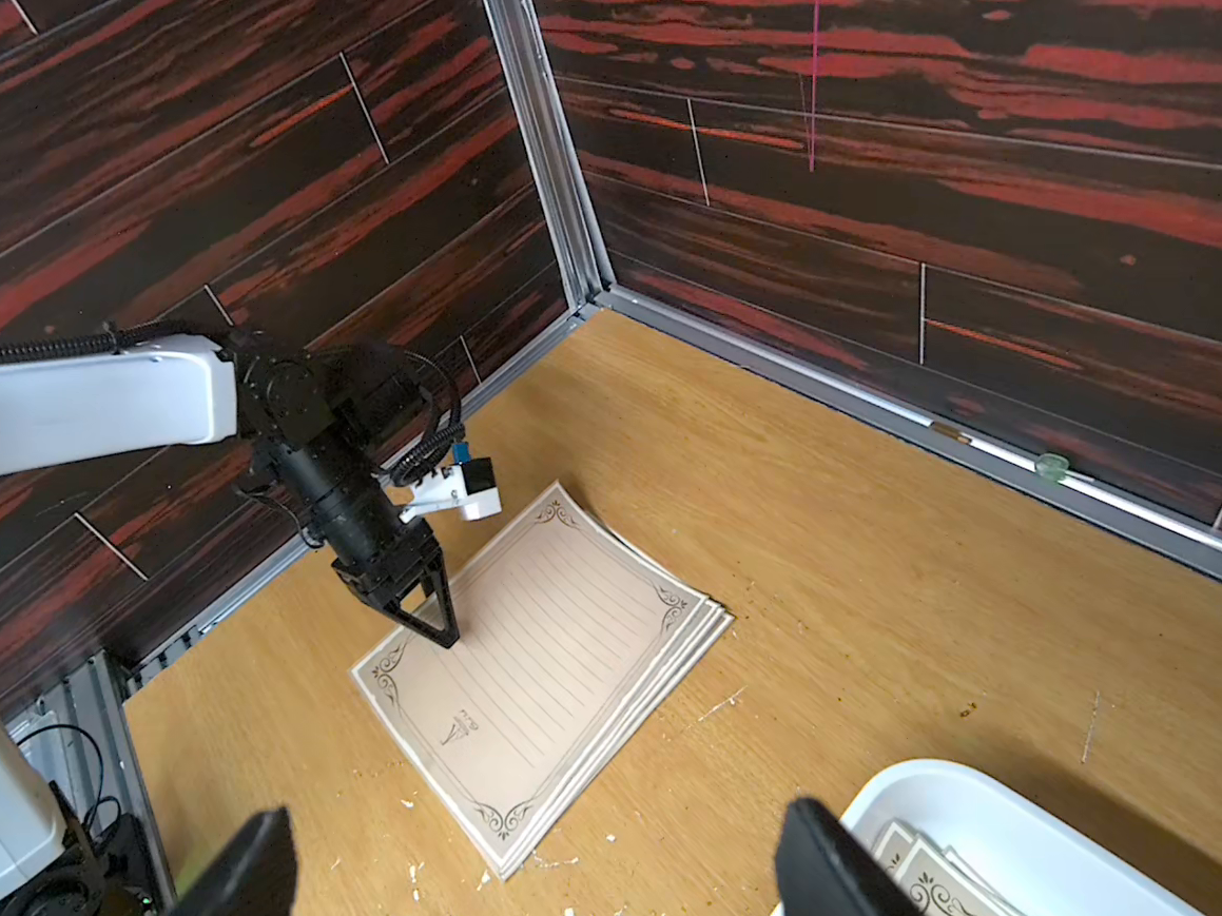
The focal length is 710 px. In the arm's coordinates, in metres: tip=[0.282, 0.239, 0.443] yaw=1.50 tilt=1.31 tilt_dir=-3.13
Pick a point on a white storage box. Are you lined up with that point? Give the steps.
White storage box: at (1025, 832)
Spot straight below the gripper: below the image
Offset right in the image ≈ 0.176 m
Offset up in the image ≈ 0.120 m
Image right, in the arm's axes = (cos(yaw), sin(yaw)) = (cos(1.50), sin(1.50)) = (0.071, 0.997)
Image up, in the arm's axes = (-sin(yaw), cos(yaw)) = (-0.997, 0.071)
Move = offset right · image right + offset up · image up = 0.176 · (0.071, 0.997) + 0.120 · (-0.997, 0.071) = (-0.107, 0.184) m
New position = tip + move = (0.282, 0.239) + (-0.107, 0.184) = (0.175, 0.423) m
Length of the move = √((-0.107)² + 0.184²) = 0.213 m
Lined up (within 0.02 m)? 0.213 ≥ 0.02, so no
